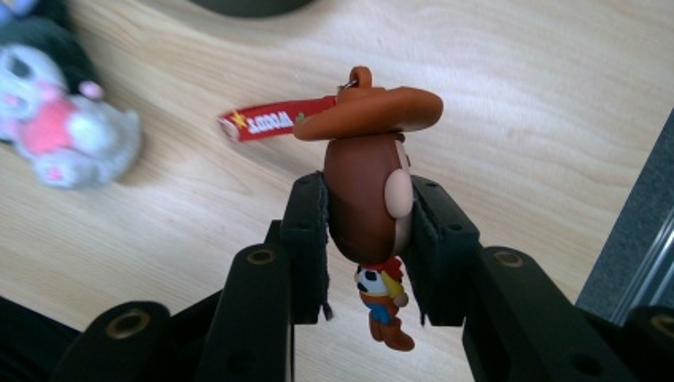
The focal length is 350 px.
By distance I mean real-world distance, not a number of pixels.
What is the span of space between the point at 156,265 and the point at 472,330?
0.22 m

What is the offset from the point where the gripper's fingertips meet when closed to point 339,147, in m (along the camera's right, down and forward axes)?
(-0.008, -0.018, -0.018)

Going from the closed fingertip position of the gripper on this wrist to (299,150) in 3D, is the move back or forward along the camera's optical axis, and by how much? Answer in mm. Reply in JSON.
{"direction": "forward", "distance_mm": 113}

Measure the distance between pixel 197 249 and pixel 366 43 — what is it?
0.569 ft

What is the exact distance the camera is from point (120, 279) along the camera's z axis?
0.23 meters

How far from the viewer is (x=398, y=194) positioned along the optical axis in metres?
0.09

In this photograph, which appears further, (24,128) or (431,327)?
(431,327)

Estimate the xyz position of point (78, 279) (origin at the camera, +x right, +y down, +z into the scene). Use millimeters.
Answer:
(-172, 59, 229)

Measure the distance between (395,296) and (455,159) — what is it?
0.506 feet

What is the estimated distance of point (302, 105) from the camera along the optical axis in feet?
0.69

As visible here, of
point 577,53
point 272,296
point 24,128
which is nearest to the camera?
point 272,296

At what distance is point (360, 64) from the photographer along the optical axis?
0.22m

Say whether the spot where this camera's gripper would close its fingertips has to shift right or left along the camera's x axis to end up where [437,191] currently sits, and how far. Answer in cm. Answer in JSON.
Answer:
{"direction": "right", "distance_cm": 1.9}

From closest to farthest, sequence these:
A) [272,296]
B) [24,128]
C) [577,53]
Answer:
1. [272,296]
2. [24,128]
3. [577,53]

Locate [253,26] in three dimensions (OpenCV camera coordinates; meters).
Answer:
(-0.053, -0.106, 0.222)

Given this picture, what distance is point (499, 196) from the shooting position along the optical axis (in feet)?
0.74

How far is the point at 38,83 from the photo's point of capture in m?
0.18

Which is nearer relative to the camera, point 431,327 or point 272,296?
point 272,296

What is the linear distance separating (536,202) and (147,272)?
262 millimetres

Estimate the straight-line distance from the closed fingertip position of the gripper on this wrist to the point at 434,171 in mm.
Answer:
128

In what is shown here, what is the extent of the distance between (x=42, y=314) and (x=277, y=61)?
0.23m

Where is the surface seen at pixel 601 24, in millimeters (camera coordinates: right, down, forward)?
(171, -107, 221)

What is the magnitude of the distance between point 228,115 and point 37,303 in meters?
0.18

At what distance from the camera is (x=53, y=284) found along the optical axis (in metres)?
0.23

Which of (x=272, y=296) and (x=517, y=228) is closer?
(x=272, y=296)

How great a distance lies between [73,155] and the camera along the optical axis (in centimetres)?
17.9

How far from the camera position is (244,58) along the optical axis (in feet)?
0.73
